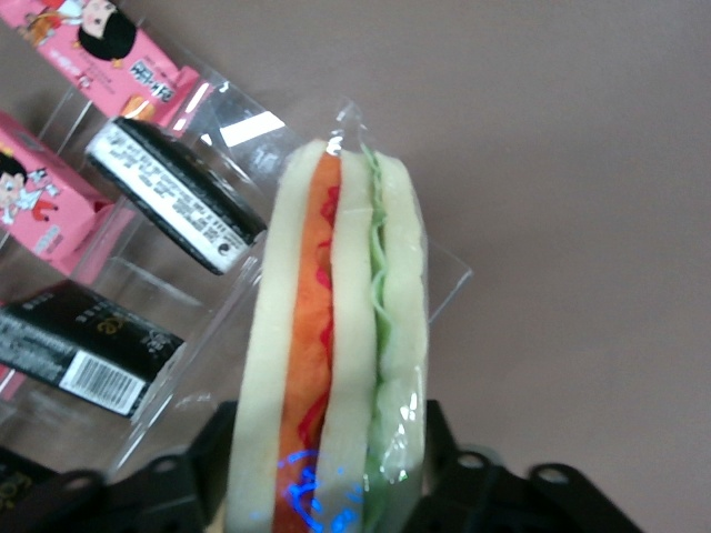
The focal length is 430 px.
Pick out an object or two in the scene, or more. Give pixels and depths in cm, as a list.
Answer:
- sandwich (334, 345): 12.5 cm

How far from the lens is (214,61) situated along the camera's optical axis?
0.298 metres

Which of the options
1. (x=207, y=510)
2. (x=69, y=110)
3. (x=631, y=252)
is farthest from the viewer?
(x=631, y=252)

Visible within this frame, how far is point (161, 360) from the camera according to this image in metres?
0.213

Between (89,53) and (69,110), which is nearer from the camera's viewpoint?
(89,53)

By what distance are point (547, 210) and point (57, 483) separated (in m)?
0.337

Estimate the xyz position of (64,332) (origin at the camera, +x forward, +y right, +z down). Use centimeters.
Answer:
(19.2, -13.4, 3.0)

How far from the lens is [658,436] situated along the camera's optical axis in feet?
1.271

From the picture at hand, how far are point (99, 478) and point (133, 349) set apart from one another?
0.387 ft

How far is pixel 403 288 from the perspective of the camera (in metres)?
0.135

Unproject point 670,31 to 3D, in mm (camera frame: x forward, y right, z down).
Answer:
(315, 230, -175)

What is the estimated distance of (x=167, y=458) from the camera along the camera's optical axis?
0.354ft

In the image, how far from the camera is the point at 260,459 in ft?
0.359

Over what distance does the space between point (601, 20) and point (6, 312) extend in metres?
0.407

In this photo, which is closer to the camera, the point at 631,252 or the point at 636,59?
the point at 636,59

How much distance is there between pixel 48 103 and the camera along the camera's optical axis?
0.297 metres

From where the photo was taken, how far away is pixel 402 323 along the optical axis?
0.130m

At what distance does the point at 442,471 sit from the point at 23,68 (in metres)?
0.365
